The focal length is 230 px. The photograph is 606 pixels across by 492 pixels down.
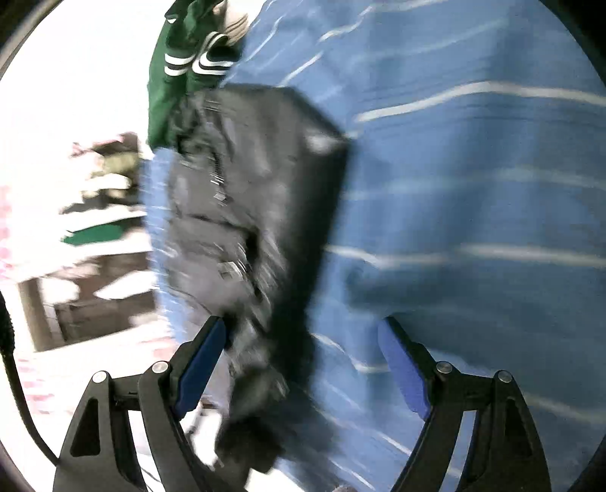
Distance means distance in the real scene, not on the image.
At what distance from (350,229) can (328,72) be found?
104mm

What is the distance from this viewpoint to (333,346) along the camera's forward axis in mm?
156

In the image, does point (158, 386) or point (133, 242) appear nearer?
point (158, 386)

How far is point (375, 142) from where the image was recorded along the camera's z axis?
0.344 feet

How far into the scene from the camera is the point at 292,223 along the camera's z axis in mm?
146

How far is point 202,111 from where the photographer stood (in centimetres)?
21.5

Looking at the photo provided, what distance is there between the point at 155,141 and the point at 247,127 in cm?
37.2

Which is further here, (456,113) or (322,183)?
(322,183)

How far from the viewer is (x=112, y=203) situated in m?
1.336

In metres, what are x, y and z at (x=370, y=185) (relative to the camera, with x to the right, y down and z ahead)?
(0.035, -0.036, 0.113)

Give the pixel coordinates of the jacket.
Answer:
(249, 211)

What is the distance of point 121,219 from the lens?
1.443 metres

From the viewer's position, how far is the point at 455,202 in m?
0.081

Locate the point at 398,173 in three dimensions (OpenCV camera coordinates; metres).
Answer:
(0.045, -0.038, 0.099)

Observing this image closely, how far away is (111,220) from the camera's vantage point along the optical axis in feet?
4.497

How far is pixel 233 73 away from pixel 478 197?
11.28 inches

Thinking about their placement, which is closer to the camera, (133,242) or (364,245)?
(364,245)

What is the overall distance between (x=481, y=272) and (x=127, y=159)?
214.5 centimetres
